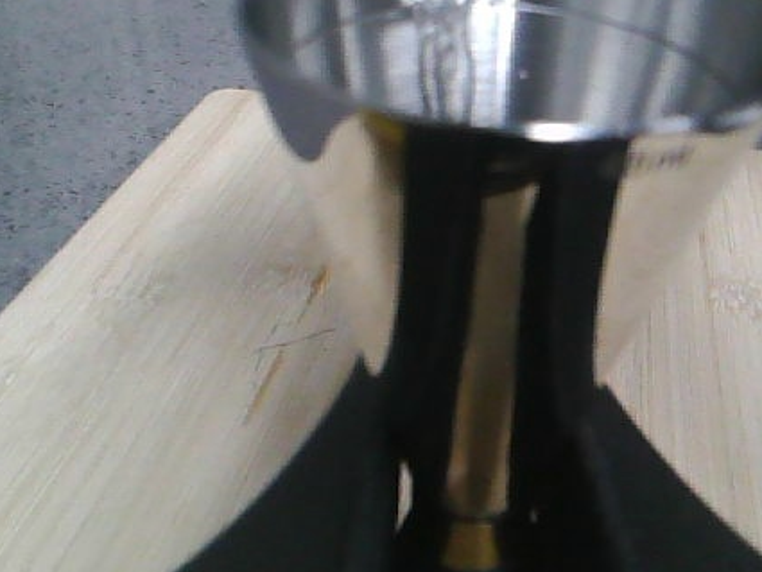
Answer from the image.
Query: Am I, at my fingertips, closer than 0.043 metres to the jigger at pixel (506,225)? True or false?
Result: False
